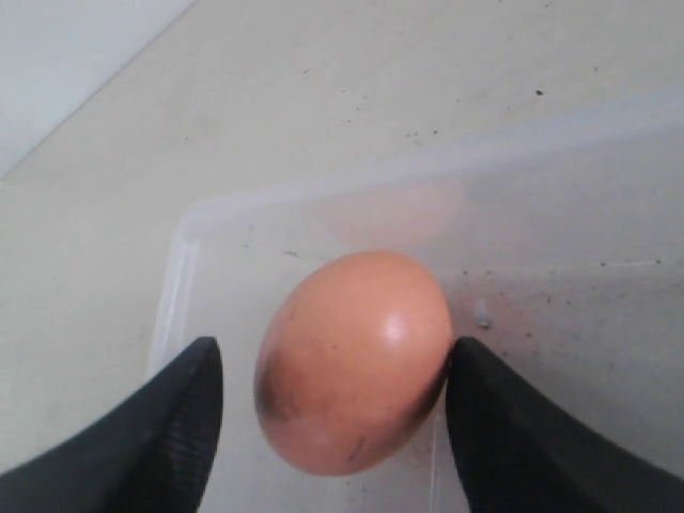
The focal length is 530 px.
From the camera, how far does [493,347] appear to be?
0.133 meters

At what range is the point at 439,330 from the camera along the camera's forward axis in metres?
0.105

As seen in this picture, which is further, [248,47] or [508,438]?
[248,47]

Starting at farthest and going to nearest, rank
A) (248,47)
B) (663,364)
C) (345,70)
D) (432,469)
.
(248,47) → (345,70) → (432,469) → (663,364)

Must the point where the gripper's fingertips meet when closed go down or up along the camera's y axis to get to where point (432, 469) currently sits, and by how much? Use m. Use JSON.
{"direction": "down", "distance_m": 0.029}

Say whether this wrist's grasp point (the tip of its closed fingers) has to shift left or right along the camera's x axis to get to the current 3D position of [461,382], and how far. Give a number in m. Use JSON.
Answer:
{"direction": "right", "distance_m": 0.025}

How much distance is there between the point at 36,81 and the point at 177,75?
0.168 metres

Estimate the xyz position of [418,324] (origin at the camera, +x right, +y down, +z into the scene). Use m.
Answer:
(0.015, 0.017, 0.102)

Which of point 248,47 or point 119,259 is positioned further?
point 119,259

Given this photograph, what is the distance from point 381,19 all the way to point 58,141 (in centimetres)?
35.0

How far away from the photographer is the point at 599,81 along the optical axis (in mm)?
130

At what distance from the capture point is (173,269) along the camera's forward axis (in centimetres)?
14.0

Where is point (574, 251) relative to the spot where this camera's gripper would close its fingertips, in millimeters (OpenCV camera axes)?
(55, -28, 4)

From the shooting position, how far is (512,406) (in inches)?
3.46

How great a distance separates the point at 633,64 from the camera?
0.125m

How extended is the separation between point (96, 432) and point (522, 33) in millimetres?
141

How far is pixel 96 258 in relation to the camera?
328mm

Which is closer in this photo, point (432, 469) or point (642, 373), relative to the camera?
point (642, 373)

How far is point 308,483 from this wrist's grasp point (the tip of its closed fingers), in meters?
0.066

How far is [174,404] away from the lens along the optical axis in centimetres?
8.7

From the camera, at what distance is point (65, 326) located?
0.337 metres

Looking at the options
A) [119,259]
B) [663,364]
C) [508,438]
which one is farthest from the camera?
[119,259]

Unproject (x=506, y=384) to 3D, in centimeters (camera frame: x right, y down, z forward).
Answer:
(3.0, 2.7, 9.5)

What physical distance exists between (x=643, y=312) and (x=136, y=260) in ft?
0.817

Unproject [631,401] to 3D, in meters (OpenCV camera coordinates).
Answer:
(0.060, 0.034, 0.109)

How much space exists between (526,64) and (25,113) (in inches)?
17.00

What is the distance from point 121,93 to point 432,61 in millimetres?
268
